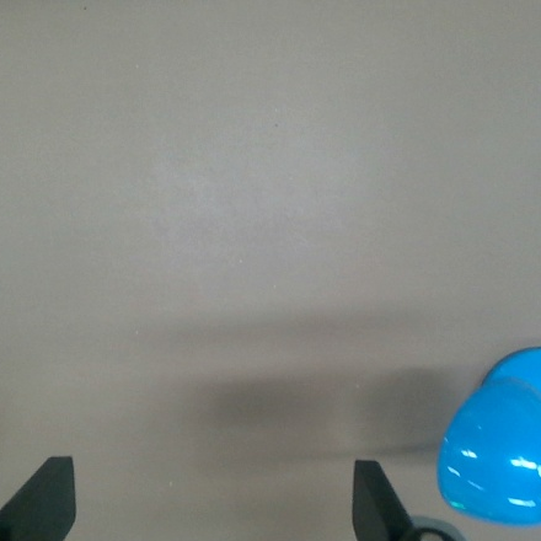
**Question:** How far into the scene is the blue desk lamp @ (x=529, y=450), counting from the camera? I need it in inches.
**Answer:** about 12.5 inches

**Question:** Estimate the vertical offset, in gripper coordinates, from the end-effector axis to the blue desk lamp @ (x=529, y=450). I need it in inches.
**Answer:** down by 2.4 inches

